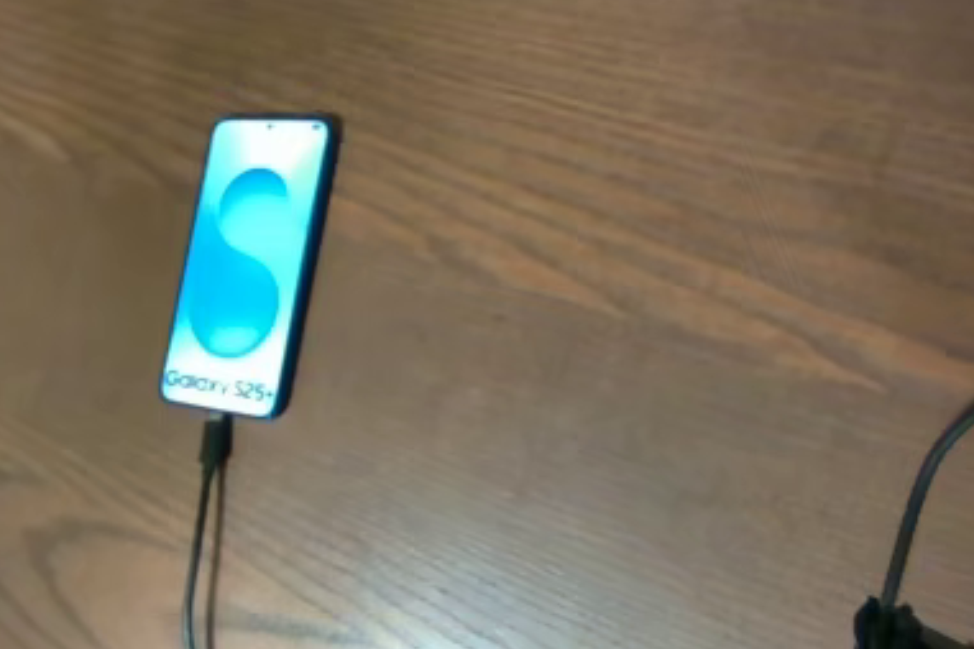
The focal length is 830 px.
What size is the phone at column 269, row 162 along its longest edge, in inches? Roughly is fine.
6 in.
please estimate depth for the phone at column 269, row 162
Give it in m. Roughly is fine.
0.43 m.
